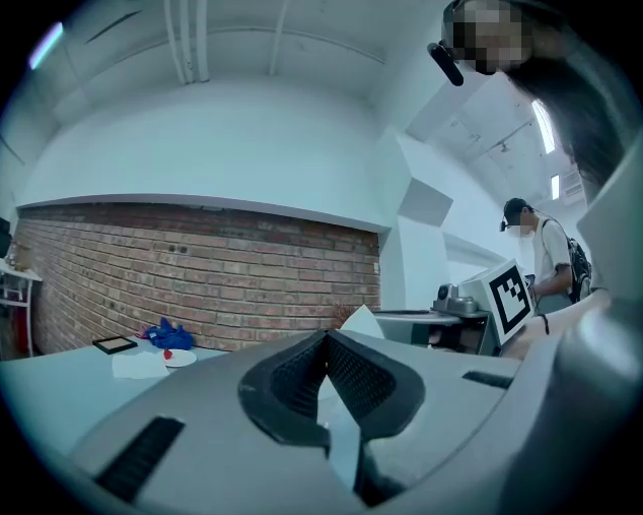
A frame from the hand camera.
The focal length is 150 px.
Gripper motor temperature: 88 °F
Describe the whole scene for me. The room has white upper walls, a brick lower wall and pipes along the ceiling. A pale table on the left holds a dark-framed flat item, a crumpled blue item and a white dish with something red in it. On the right, one person leans in close to the camera and another in a dark cap stands farther back, near a black-and-white square marker.
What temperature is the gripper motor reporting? The gripper motor is reporting 88 °F.
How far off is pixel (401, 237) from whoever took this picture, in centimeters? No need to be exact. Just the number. 74
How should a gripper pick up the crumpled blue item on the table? Pinch a raised fold and lift gently.
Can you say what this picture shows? A fisheye view from a gripper shows its dark jaws in front of a pale table with a few items on it, a brick wall behind, and people on the right.
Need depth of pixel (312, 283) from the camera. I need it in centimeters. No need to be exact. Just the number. 75
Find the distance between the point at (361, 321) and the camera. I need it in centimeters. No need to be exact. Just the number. 14
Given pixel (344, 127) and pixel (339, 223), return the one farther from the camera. pixel (344, 127)
